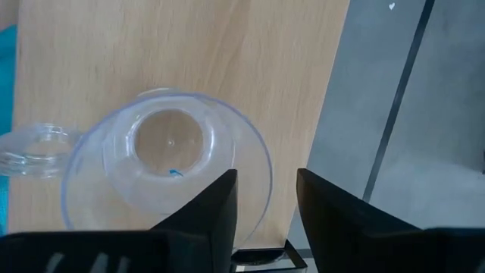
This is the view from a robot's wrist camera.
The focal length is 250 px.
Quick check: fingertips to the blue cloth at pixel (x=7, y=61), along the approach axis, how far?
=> The forward offset of the blue cloth at pixel (x=7, y=61) from the gripper's fingertips along the tool axis is 5.2in.
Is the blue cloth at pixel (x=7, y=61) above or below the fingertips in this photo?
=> In the photo, the blue cloth at pixel (x=7, y=61) is above the fingertips.
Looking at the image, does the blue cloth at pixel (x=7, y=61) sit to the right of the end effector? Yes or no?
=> no
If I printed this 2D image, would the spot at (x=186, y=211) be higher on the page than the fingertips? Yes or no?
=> No.
